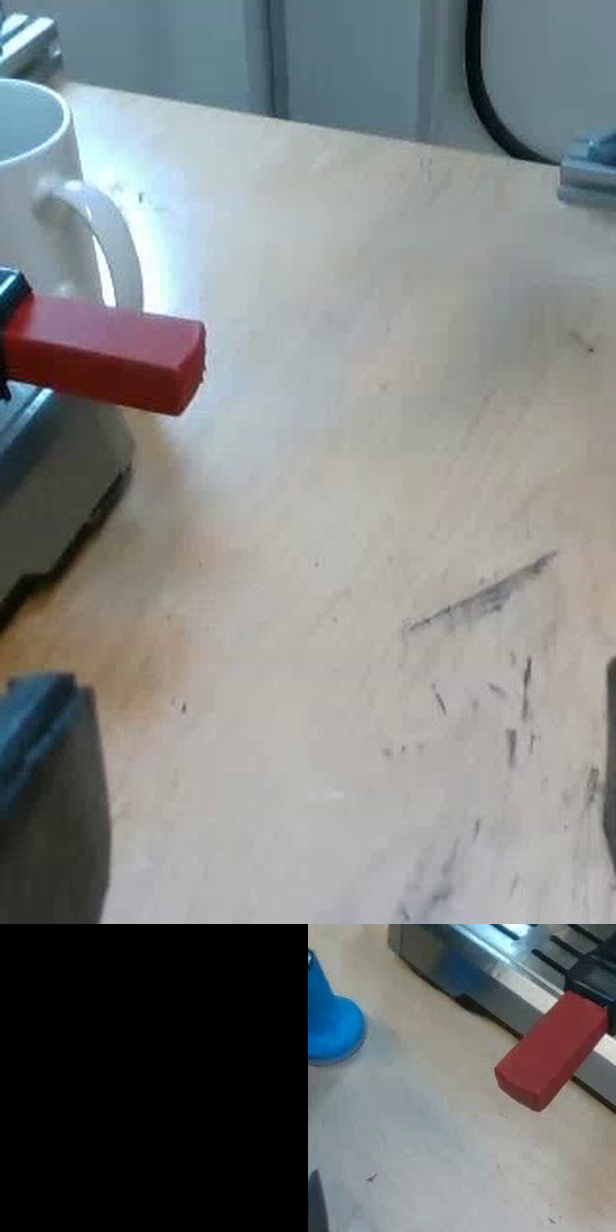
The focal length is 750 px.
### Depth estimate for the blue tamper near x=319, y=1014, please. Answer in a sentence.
The picture puts the blue tamper near x=319, y=1014 at a depth of 45.8 cm.

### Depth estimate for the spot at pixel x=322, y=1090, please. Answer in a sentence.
The picture puts the spot at pixel x=322, y=1090 at a depth of 47.0 cm.

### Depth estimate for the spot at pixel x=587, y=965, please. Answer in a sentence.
The picture puts the spot at pixel x=587, y=965 at a depth of 29.0 cm.

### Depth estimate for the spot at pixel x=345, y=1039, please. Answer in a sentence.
The picture puts the spot at pixel x=345, y=1039 at a depth of 47.1 cm.

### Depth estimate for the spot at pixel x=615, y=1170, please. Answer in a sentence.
The picture puts the spot at pixel x=615, y=1170 at a depth of 41.1 cm.

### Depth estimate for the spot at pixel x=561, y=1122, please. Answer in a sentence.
The picture puts the spot at pixel x=561, y=1122 at a depth of 43.3 cm.

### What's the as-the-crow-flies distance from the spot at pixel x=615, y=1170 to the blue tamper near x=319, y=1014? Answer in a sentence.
As the crow flies, the spot at pixel x=615, y=1170 to the blue tamper near x=319, y=1014 is 19.8 cm.

